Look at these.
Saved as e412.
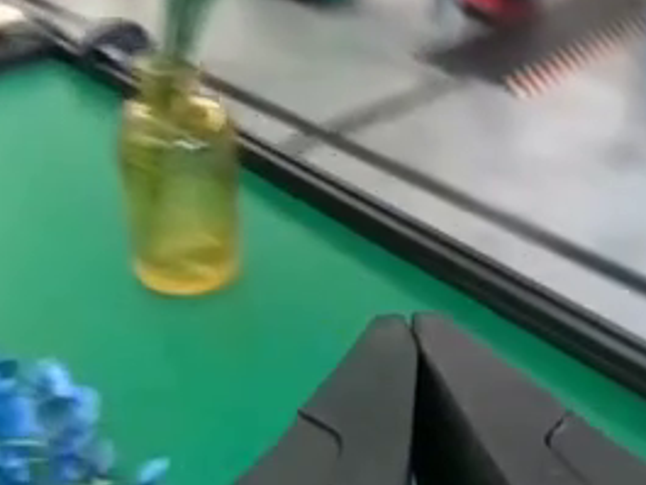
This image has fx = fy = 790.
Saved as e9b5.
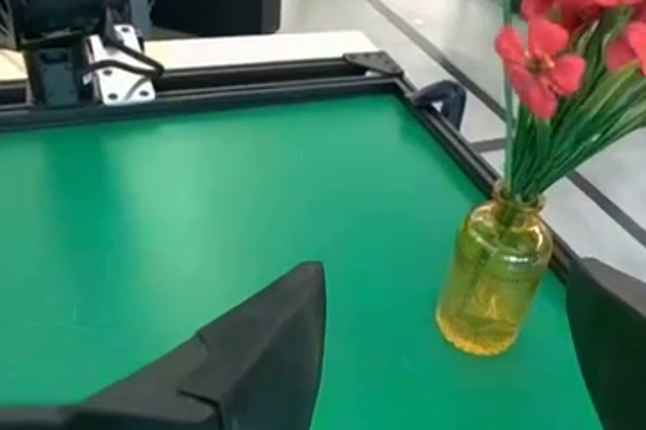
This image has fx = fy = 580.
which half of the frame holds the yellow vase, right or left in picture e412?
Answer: left
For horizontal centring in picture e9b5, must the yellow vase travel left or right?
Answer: left
